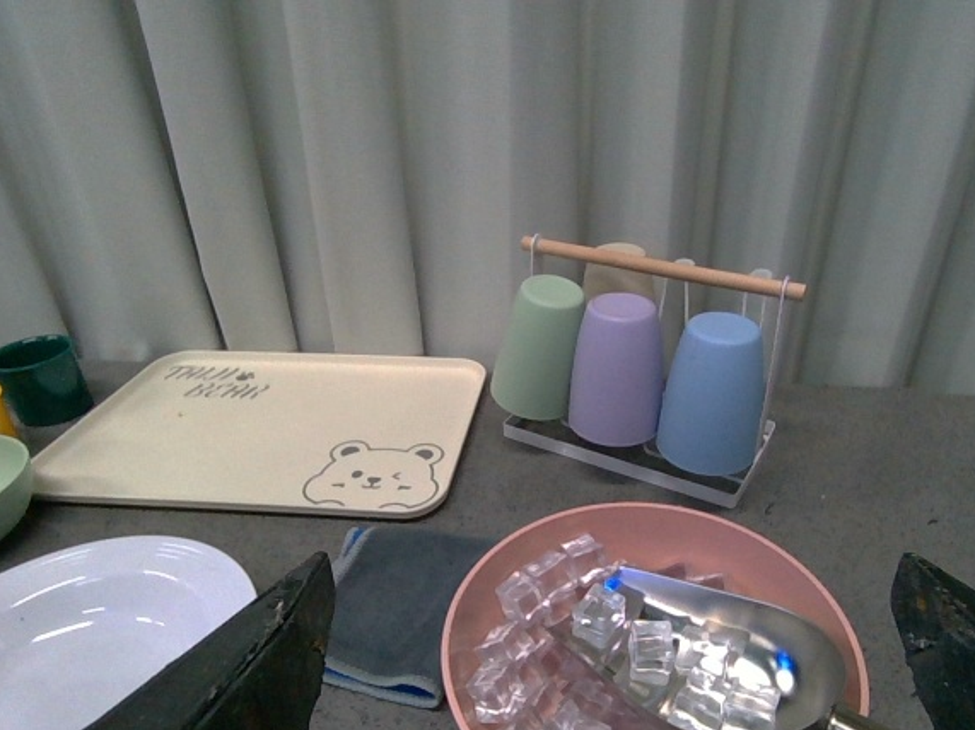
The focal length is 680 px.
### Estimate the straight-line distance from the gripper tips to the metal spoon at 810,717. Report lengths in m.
The metal spoon at 810,717 is 0.234 m away.

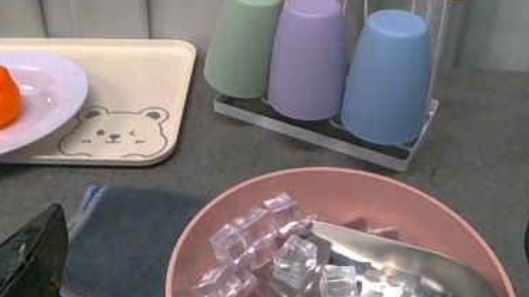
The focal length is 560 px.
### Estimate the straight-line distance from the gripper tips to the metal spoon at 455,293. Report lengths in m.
The metal spoon at 455,293 is 0.257 m away.

